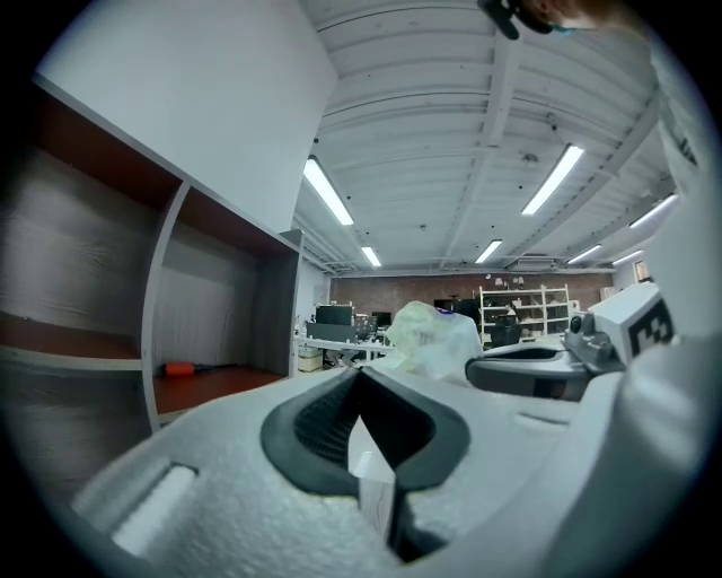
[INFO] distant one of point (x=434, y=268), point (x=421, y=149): point (x=434, y=268)
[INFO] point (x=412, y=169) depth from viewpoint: 6.0 ft
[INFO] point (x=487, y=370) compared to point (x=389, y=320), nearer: point (x=487, y=370)
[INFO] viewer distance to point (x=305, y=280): 15.0 ft
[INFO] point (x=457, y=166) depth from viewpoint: 5.4 ft
